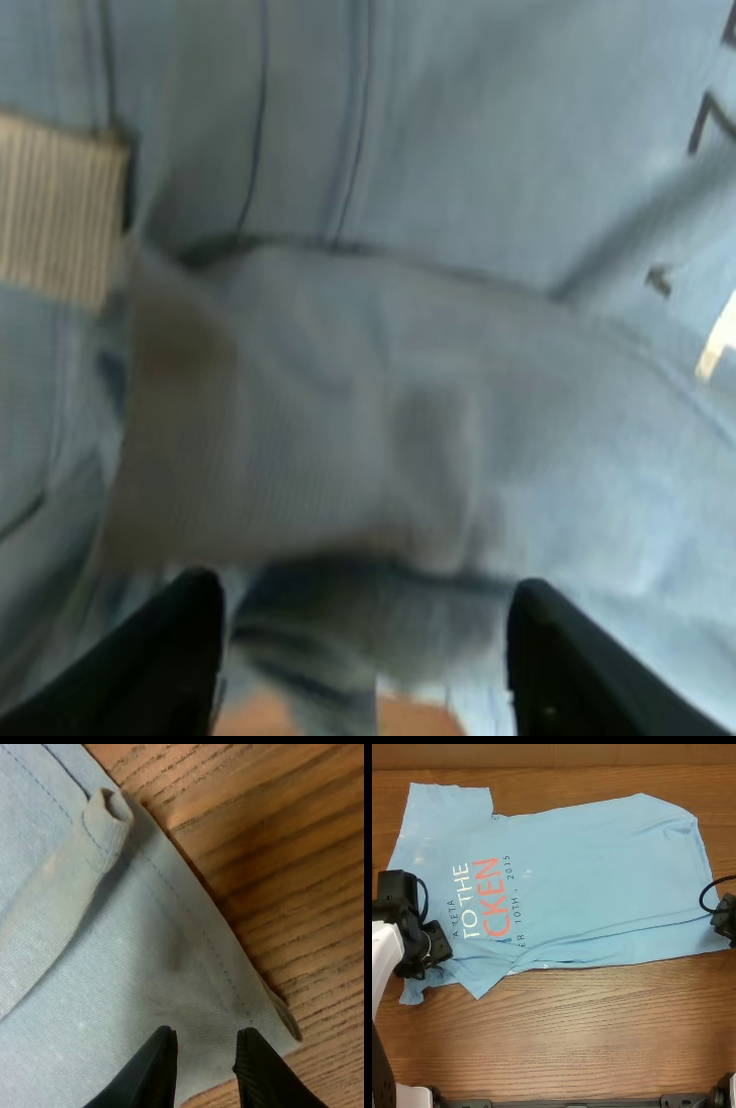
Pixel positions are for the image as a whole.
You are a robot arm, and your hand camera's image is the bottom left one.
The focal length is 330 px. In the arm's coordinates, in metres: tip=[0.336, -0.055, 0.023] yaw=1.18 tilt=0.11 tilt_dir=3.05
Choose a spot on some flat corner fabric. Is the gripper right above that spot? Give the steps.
Flat corner fabric: at (187, 976)
Where the gripper would land: (208, 992)
Gap right in the image: about -0.008 m
Gap up in the image: about 0.006 m
Image right, in the arm's axes = (cos(yaw), sin(yaw)) = (cos(1.18), sin(1.18)) = (0.381, 0.925)
Image up, in the arm's axes = (-sin(yaw), cos(yaw)) = (-0.925, 0.381)
Move = gap right * image right + gap up * image up = -0.008 * (0.381, 0.925) + 0.006 * (-0.925, 0.381) = (-0.009, -0.005) m
Goal = tip + move = (0.336, -0.055) + (-0.009, -0.005) = (0.327, -0.060) m
Distance to move = sqrt((-0.009)^2 + (-0.005)^2) = 0.010 m
Lined up (within 0.02 m)? 0.010 < 0.02, so yes
